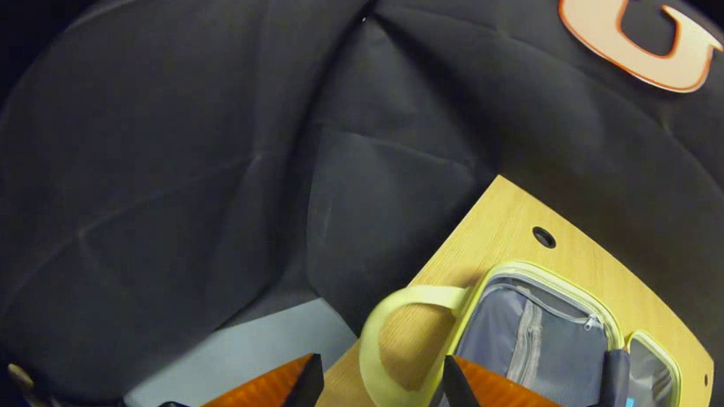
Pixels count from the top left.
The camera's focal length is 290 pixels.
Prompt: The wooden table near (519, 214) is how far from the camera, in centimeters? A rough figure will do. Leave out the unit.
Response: 50

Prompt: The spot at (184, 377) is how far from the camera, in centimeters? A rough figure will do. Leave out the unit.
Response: 53

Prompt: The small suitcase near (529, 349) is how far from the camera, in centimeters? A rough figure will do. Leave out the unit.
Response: 22

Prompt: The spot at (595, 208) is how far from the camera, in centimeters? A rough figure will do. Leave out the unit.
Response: 44

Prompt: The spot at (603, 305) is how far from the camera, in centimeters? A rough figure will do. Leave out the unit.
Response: 24

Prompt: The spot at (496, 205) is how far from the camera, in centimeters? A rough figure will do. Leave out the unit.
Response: 50

